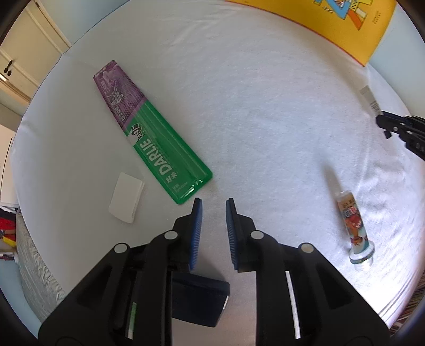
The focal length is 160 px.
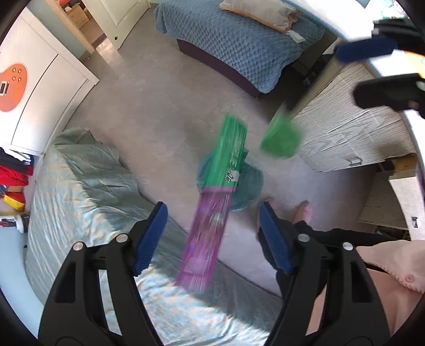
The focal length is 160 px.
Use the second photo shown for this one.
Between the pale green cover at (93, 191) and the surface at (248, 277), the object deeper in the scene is the surface at (248, 277).
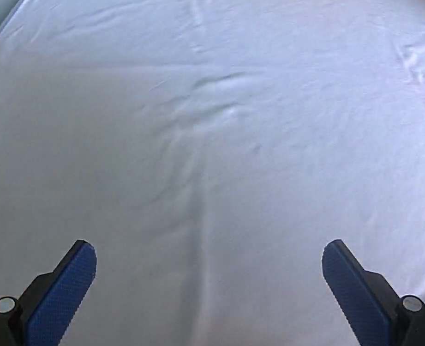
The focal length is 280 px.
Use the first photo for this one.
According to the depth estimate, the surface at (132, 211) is 13.9 centimeters from the camera.
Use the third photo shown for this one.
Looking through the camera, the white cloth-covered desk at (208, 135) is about 26.8 centimeters away.
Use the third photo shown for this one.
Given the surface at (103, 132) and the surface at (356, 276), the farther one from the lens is the surface at (103, 132).
